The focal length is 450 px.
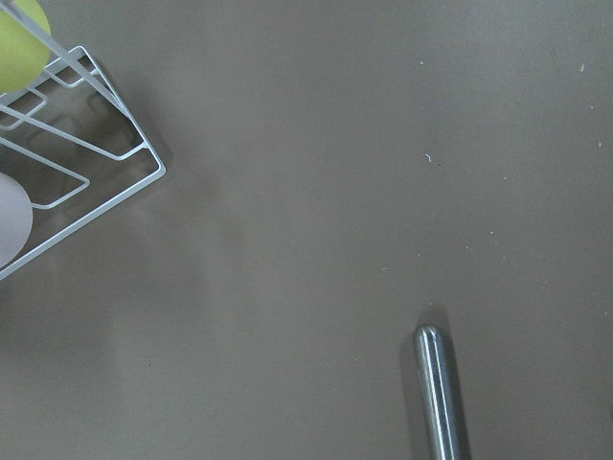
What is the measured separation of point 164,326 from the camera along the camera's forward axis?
0.376m

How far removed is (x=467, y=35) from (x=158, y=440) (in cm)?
44.2

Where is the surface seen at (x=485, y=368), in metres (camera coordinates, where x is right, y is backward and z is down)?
(0.151, -0.377, 0.115)

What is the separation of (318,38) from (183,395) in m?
0.331

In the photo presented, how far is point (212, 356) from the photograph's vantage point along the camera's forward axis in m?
0.374

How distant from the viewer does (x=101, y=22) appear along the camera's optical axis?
39.9cm

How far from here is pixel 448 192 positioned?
1.279ft

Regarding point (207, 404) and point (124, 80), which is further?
point (124, 80)

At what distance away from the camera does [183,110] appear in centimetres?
39.3

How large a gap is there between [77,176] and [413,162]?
28.0 centimetres

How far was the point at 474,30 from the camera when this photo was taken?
0.404 metres

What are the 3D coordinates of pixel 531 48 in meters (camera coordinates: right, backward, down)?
(0.203, -0.403, -0.167)

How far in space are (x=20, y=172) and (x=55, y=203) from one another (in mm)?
46

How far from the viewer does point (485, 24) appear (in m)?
0.404

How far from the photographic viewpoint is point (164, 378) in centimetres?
37.2

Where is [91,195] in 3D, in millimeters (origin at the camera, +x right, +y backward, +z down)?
(-185, -383, -31)

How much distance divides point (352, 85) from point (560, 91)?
18.7cm

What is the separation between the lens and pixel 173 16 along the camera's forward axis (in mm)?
400

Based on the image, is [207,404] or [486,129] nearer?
[207,404]

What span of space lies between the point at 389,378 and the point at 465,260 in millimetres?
120
